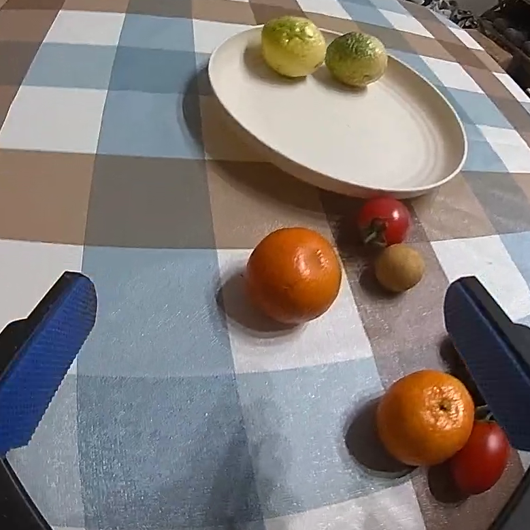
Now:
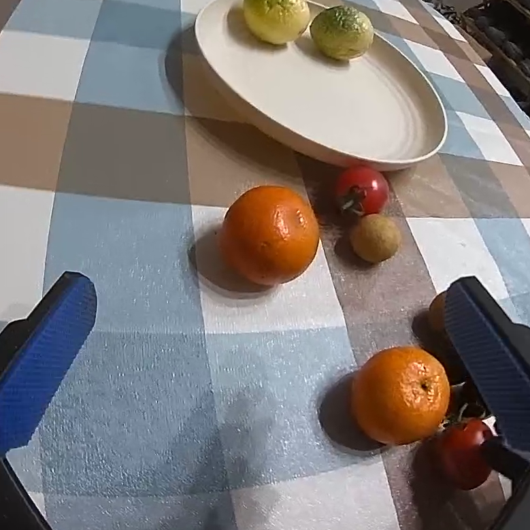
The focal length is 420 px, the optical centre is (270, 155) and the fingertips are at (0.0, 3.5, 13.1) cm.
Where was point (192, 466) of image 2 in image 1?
[226, 498]
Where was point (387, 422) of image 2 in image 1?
[412, 444]
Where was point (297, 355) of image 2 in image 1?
[325, 388]
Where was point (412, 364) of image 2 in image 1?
[434, 386]
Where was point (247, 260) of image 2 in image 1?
[272, 302]
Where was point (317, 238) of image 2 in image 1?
[340, 274]
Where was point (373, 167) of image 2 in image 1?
[394, 196]
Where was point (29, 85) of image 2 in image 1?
[51, 140]
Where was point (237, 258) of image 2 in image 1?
[262, 299]
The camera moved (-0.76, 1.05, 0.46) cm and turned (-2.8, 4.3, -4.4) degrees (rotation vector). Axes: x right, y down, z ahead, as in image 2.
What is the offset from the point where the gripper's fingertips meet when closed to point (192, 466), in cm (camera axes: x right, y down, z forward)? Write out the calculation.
Match in image 1: (226, 498)
Lens distortion: too large to triangulate
Depth ≈ 11.9 cm
Right of the camera ≈ -2.8 cm
Down from the camera ≈ 11.3 cm
From the fingertips = (right, down, depth) - fingertips = (-2.8, 11.3, 11.9) - (0.0, 3.5, 13.1) = (-2.8, 7.8, -1.2) cm
If I closed now, would that point be between the fingertips? no
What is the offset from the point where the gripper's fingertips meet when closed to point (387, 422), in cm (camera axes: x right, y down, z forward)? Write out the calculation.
Match in image 1: (412, 444)
Lens distortion: too large to triangulate
Depth ≈ 13.1 cm
Right of the camera ≈ 4.5 cm
Down from the camera ≈ 10.1 cm
From the fingertips = (right, down, depth) - fingertips = (4.5, 10.1, 13.1) - (0.0, 3.5, 13.1) = (4.5, 6.6, 0.0) cm
If I closed now, would that point be between the fingertips? no
